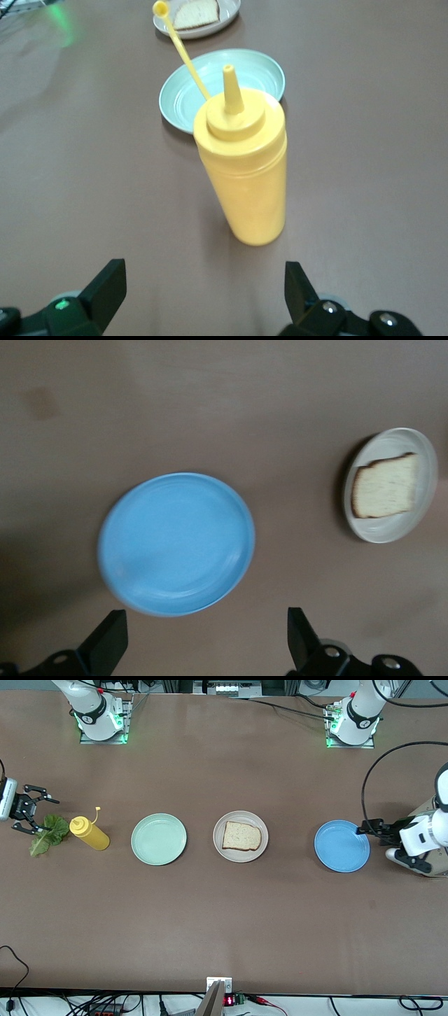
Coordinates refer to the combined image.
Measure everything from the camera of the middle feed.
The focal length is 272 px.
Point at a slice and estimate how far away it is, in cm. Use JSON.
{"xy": [385, 485], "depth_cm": 45.8}
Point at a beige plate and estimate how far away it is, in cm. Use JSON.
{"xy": [413, 522], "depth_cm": 49.6}
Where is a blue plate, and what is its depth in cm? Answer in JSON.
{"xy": [177, 543], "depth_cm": 37.0}
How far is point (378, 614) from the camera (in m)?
0.564
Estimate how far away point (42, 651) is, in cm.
35.1
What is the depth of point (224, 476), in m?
0.377
